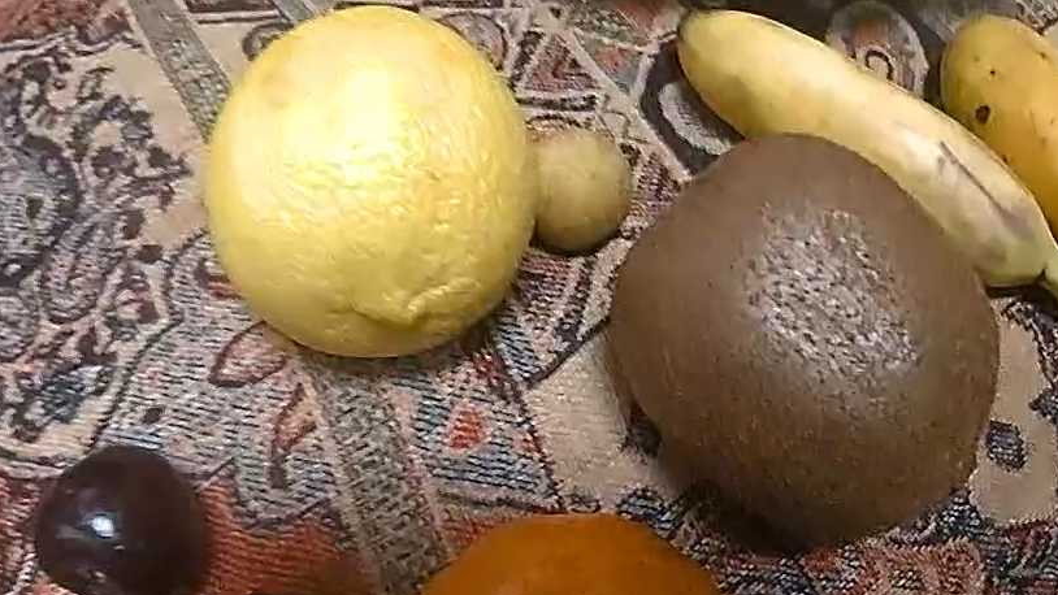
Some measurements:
Starting at the banana and applying the offset to the yellow lemon twice, on which side of the yellow lemon do you land, right or left? -> left
If a printed copy of the photo were rotated by 180 degrees once, where would the dark cherry @ (118, 526) be, right or left? -> right
If the kiwi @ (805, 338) swapped spots with whatever lies at the centre of the frame, would the centre item head left or right? -> right
If the robot must leave behind whichever item appears nearer the top of the photo, which of the kiwi or the banana does it take? -> the kiwi
Which direction, left or right, must x grow across the image so that the dark cherry @ (118, 526) gets a larger x than the yellow lemon? -> left
